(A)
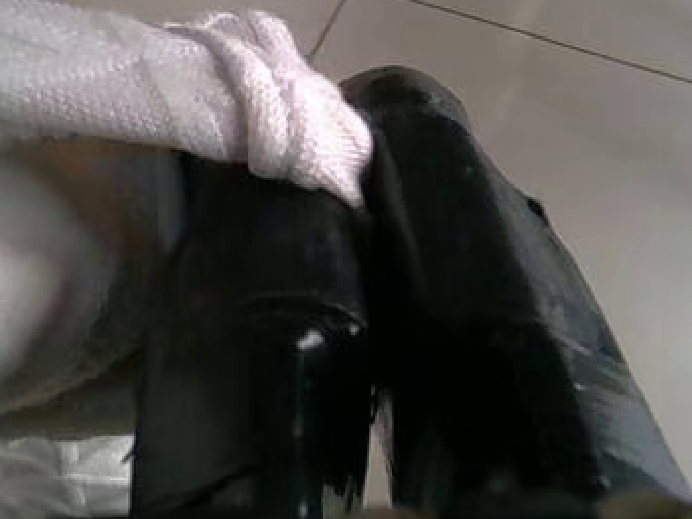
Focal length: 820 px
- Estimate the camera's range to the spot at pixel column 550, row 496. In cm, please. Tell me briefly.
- Close to 7.7 cm.
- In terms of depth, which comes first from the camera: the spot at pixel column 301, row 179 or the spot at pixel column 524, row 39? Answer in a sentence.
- The spot at pixel column 301, row 179 is closer to the camera.
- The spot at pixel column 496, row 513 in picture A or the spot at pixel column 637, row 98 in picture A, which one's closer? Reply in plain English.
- The spot at pixel column 496, row 513 in picture A, it seems.
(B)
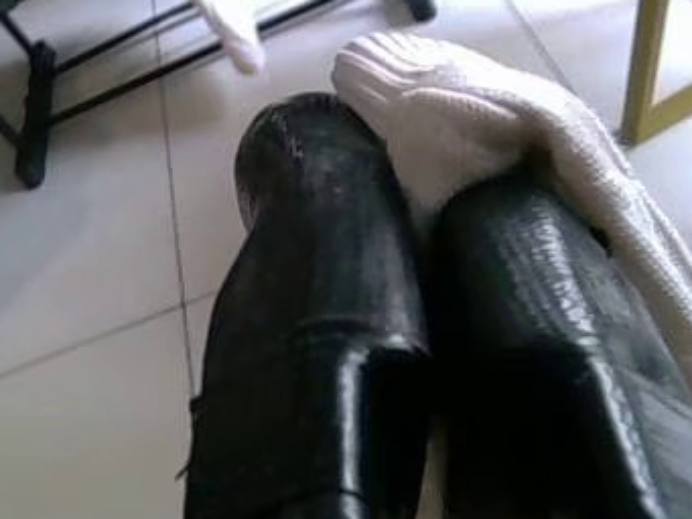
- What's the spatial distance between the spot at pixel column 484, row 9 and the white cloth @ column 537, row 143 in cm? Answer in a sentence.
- It comes to 114.2 cm.
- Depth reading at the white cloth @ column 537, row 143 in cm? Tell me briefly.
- Depth: 7.2 cm.
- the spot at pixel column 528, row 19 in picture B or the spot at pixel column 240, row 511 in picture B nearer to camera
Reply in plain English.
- Going with the spot at pixel column 240, row 511 in picture B.
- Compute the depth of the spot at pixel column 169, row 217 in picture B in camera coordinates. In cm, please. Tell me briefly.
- About 111.4 cm from the camera.
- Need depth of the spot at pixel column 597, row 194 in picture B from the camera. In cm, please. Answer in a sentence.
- I'd estimate 7.3 cm.
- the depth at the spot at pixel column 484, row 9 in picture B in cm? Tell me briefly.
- Depth: 114.7 cm.
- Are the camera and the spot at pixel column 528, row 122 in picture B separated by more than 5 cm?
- Yes.
